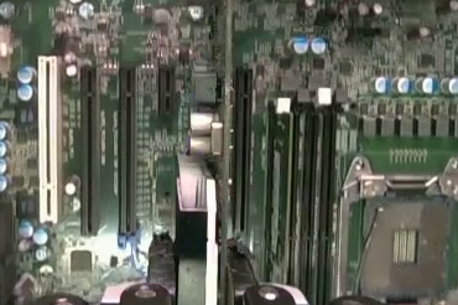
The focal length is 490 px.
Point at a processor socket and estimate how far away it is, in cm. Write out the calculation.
Location: (405, 233)
Opposite edges: (399, 302), (403, 174)
Span in pixels = sqrt((403 - 399)^2 + (302 - 174)^2) = 128 px
Actual span ≈ 7.4 cm
Distance from the camera = focal length * actual span / span in pixels = 490 * 7.4 / 128 = 28.3 cm
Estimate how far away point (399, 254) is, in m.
0.275
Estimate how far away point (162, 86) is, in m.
0.256
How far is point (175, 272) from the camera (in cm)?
13.0
